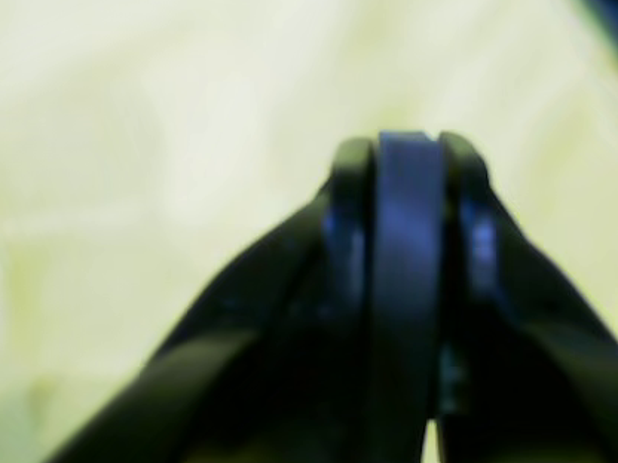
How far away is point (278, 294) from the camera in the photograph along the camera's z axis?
0.299 ft

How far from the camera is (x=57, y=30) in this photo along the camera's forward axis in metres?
0.29

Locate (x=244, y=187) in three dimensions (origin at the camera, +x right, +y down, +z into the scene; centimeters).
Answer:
(-2.1, -1.5, 27.8)

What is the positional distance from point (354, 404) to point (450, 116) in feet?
0.69

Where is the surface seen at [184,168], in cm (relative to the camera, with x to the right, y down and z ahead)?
(-4.1, -2.1, 27.9)

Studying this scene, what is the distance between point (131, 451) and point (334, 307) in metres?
0.03

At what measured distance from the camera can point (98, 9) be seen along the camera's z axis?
11.64 inches

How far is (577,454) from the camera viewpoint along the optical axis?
0.07 m

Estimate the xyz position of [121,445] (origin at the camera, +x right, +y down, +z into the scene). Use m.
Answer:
(-0.016, 0.018, 0.070)

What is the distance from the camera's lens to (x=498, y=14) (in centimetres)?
31.1

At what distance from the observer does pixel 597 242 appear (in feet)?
0.93

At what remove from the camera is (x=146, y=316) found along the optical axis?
10.28 inches

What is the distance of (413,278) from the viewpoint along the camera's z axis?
0.10 metres

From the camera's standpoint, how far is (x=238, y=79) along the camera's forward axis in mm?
292

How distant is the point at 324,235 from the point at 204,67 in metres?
0.20

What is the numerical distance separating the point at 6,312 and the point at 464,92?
174 millimetres
